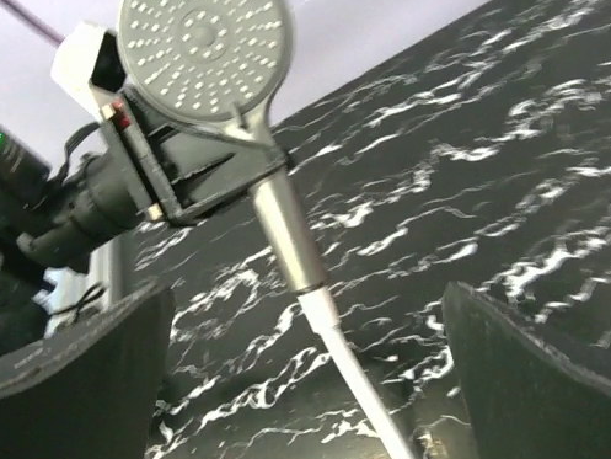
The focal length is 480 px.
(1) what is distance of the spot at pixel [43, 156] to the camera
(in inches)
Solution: around 27.1 in
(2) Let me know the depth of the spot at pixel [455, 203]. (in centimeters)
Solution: around 49.2 cm
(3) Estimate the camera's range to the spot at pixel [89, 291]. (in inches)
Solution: around 24.9 in
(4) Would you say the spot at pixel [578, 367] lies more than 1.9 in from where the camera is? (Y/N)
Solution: Y
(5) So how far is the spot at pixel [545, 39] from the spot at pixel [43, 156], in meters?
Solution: around 0.688 m
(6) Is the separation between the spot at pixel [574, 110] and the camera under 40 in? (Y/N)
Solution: Y
